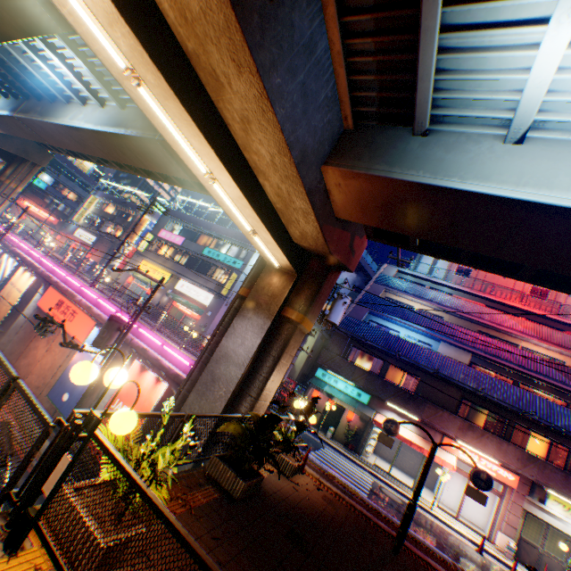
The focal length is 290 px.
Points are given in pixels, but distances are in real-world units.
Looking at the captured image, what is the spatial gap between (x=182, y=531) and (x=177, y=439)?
3354 millimetres

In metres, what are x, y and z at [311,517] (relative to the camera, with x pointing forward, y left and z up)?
(7.45, -0.69, -6.04)

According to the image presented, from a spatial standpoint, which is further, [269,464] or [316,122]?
[269,464]

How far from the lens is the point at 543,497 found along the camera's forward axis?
15938 mm

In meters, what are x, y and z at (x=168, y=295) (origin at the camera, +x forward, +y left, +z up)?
(30.56, 12.56, -1.10)

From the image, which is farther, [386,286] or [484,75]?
[386,286]

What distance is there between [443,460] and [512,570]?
4.93 metres

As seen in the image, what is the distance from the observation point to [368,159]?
6.66 meters

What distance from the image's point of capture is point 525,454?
633 inches

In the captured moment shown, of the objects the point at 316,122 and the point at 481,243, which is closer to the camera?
the point at 316,122

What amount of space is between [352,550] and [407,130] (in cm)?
1011

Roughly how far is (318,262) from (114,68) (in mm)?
8256

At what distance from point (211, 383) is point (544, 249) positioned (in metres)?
10.2

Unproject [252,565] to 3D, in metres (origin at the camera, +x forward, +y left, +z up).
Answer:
(4.77, 0.54, -4.67)

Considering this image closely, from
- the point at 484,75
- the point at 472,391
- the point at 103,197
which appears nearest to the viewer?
the point at 484,75

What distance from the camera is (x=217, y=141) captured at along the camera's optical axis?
237 inches

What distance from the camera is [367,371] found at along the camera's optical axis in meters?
20.6

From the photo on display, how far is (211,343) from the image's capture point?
11.8 meters

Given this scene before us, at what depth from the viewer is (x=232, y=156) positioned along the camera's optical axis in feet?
21.3

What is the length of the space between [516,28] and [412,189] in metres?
2.72

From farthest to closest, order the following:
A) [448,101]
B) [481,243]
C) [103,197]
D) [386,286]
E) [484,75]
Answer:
[103,197] → [386,286] → [481,243] → [448,101] → [484,75]

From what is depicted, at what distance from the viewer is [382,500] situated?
1358 centimetres

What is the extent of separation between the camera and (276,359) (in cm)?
1055
